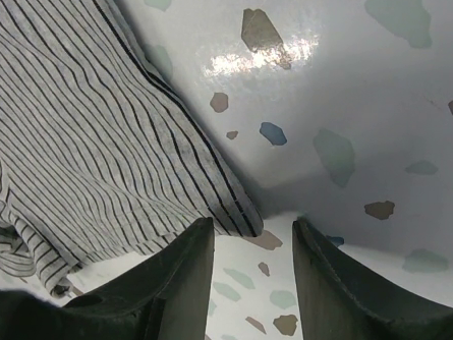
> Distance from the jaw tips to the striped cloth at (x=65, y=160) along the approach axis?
Approx. 43 millimetres.
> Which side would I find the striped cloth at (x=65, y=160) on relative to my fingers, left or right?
Left.
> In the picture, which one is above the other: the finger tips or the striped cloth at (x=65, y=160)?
The striped cloth at (x=65, y=160).
